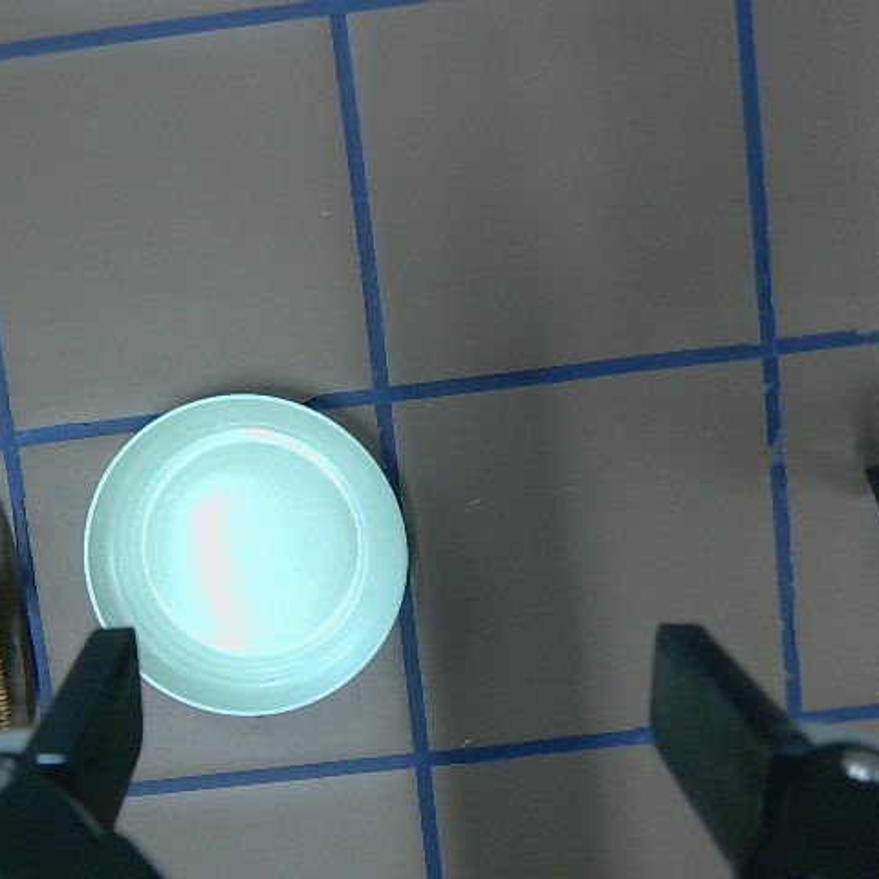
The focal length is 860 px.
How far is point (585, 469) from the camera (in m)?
0.532
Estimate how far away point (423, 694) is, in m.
0.547
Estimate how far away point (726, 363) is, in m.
0.524
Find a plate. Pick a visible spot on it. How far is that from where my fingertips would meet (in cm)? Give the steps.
Where the fingertips would meet: at (394, 644), depth ≈ 15.9 cm
Plate: at (248, 544), depth ≈ 53.3 cm
Ahead = object depth − fingertip depth = 53.3 − 15.9 = 37.4 cm
Right of the fingertips ≈ -6.4 cm
Down from the fingertips ≈ 2.9 cm
Distance = √(ahead² + right² + down²) = √(37.4² + (-6.4)² + 2.9²) = 38.1 cm
